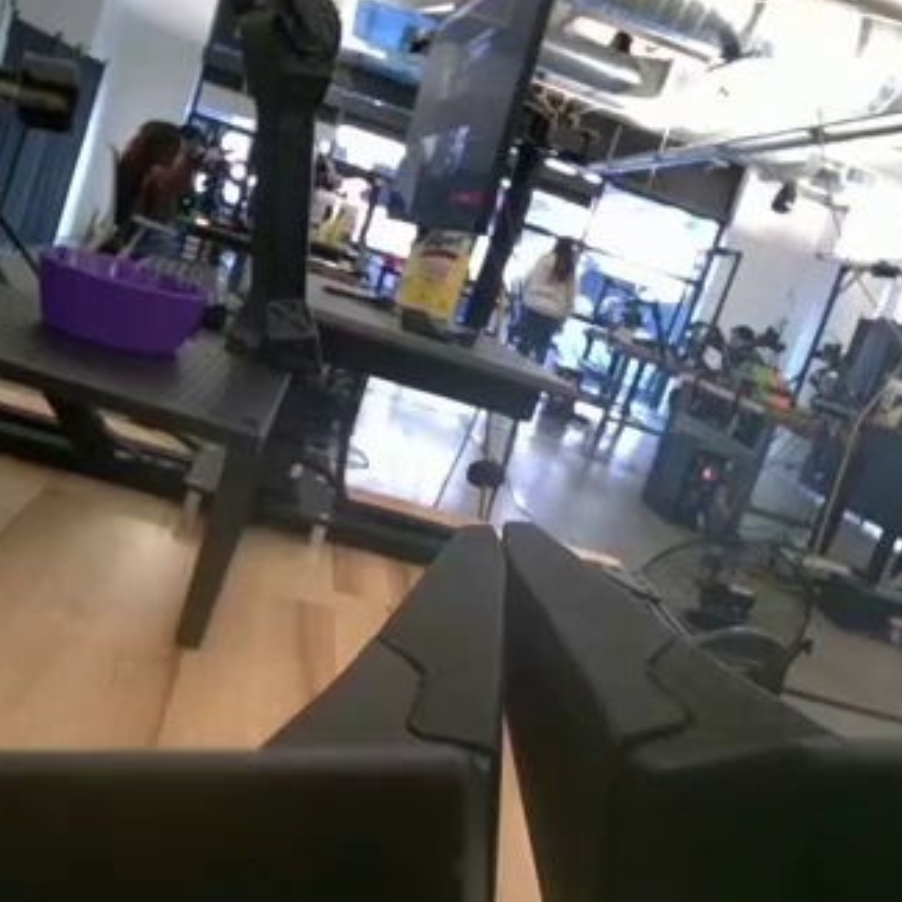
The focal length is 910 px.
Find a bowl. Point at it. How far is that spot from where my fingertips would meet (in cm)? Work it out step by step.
Where the fingertips would meet: pixel (503, 564), depth ≈ 10.9 cm
Bowl: pixel (126, 306), depth ≈ 57.8 cm
Ahead = object depth − fingertip depth = 57.8 − 10.9 = 46.9 cm
Right of the fingertips ≈ -19.5 cm
Down from the fingertips ≈ -8.4 cm
Straight-line distance = √(ahead² + right² + down²) = √(46.9² + (-19.5)² + (-8.4)²) = 51.5 cm
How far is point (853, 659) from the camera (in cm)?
322.1
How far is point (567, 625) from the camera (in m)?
0.078
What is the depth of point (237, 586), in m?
0.630
